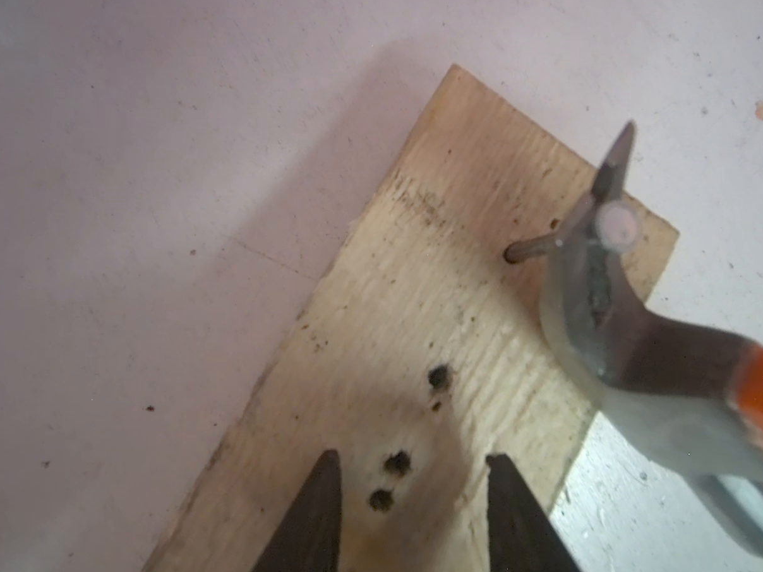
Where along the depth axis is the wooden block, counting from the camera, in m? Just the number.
0.106

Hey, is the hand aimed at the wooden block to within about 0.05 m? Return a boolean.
True

